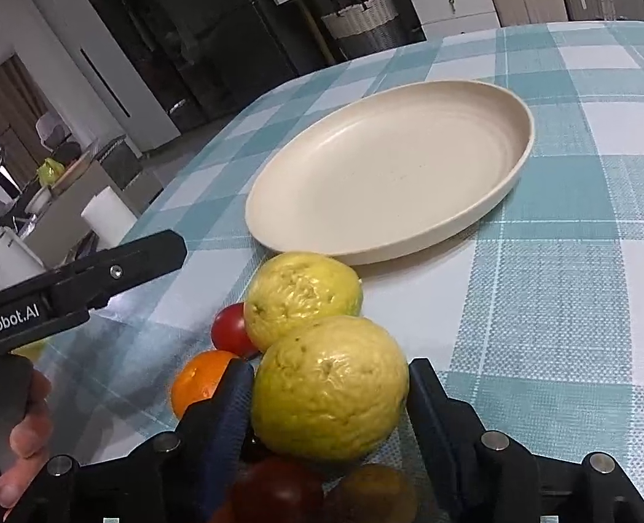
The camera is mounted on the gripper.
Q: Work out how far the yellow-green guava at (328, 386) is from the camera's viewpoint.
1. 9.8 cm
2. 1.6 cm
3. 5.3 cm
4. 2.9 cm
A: 1
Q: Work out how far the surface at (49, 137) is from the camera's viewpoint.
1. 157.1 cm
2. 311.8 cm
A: 2
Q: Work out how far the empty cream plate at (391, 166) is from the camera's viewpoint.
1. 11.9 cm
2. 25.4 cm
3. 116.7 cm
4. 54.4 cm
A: 2
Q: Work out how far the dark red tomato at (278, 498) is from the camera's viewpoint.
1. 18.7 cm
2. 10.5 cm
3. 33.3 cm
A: 2
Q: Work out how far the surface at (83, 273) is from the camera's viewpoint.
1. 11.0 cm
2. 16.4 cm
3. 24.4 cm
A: 1
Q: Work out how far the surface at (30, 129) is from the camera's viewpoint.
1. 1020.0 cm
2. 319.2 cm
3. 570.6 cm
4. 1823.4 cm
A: 2
